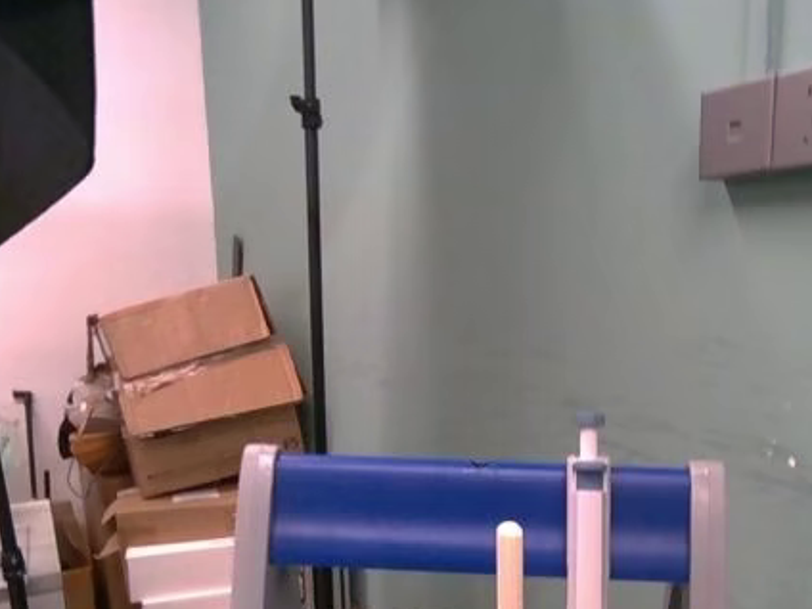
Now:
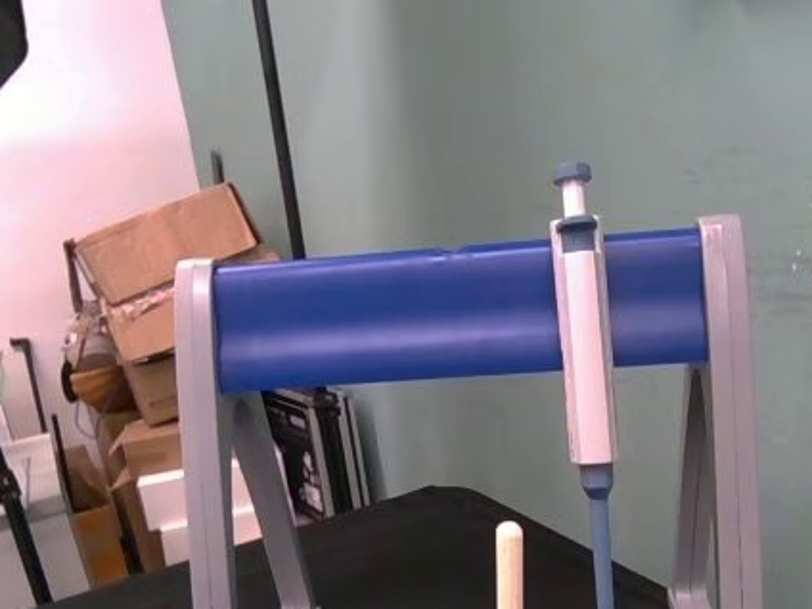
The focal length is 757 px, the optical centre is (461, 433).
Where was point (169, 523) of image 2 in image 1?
[152, 597]
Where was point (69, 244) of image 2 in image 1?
[92, 318]
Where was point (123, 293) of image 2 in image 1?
[137, 370]
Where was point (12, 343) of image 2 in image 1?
[15, 395]
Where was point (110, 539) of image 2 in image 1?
[86, 600]
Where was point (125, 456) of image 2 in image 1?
[116, 526]
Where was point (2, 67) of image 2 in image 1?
[69, 178]
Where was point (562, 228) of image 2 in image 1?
[577, 469]
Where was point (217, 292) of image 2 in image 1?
[278, 476]
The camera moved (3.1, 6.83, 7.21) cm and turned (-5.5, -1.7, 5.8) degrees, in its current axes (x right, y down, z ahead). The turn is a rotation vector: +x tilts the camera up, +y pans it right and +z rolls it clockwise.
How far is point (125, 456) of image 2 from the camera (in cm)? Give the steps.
Match in image 1: (116, 526)
Lens distortion: small
Corrected for the turn = (116, 526) rotated by (5.5, 1.7, -5.8) degrees = (153, 485)
Shift in y = 485 − 456 = 29 px
Pixels from centre = 485 − 433 = 52 px
Depth = (focal length × move down − pixels from centre × move ahead) / shift = (757 × 6.83 − 52 × 7.21) / 29 = (5170.31 − 374.92) / 29 = 4795.39 / 29 = 165.4 cm
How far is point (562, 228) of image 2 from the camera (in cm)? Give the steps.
Match in image 1: (577, 469)
Lens distortion: small
Corrected for the turn = (577, 469) rotated by (5.5, 1.7, -5.8) degrees = (600, 383)
Shift in y = 383 − 228 = 155 px
Pixels from centre = 383 − 433 = -50 px
Depth = (focal length × move down − pixels from centre × move ahead) / shift = (757 × 6.83 − (-50) × 7.21) / 155 = (5170.31 − (-360.5)) / 155 = 5530.81 / 155 = 35.7 cm
